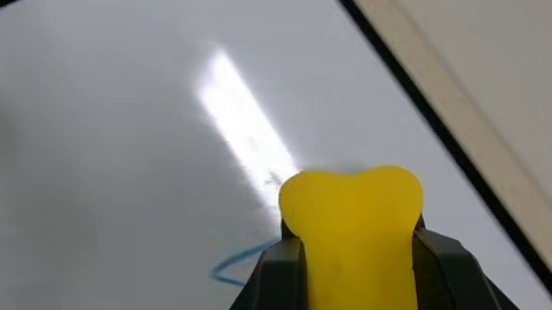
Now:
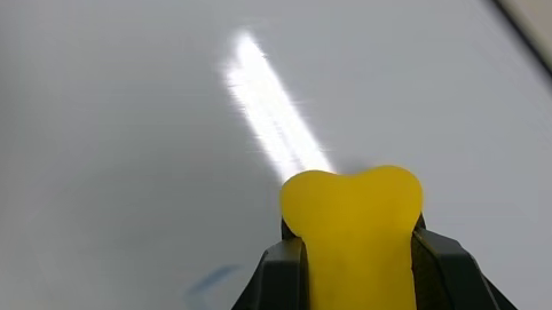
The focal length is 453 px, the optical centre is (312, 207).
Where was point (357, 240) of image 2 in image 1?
moved
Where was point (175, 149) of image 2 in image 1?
[119, 254]
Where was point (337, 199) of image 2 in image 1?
moved
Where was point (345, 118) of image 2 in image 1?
hidden
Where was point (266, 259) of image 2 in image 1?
on the gripper
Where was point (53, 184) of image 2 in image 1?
out of view
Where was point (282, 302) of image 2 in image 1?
on the gripper
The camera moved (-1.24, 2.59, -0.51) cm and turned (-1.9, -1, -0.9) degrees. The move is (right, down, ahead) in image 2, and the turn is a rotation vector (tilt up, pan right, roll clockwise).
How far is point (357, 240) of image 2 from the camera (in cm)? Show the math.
Same point in image 1: it moved, so can't triangulate
Estimated depth ≈ 9.5 cm
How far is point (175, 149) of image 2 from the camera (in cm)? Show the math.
Same point in image 1: (119, 254)
Lens distortion: small
With the camera's turn undone = (119, 254) rotated by (1.9, 1, 0.9) degrees = (128, 236)
Parallax in y = 236 − 149 = 87 px
Pixels from centre = 236 − 207 = 29 px
Depth = (focal length × move down − pixels from centre × move ahead) / parallax = (453 × 2.59 − 29 × (-0.51)) / 87 = (1173.27 − (-14.79)) / 87 = 1188.06 / 87 = 13.7 cm
